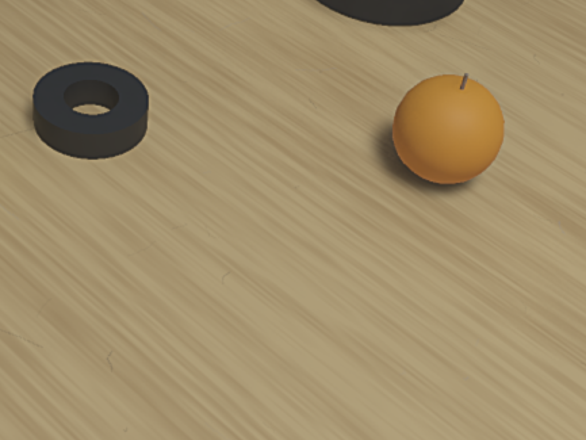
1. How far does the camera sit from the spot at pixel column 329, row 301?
53 centimeters.
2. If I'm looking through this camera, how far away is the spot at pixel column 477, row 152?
Maybe 57 centimeters.
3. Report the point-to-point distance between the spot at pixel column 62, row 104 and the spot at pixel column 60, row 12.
Somewhere around 12 centimeters.
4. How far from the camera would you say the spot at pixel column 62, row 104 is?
It's about 58 centimeters away.
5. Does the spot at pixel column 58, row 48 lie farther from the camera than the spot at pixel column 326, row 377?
Yes
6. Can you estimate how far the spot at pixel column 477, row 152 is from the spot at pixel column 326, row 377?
I get 16 centimeters.
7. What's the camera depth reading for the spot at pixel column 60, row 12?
67 centimeters, roughly.
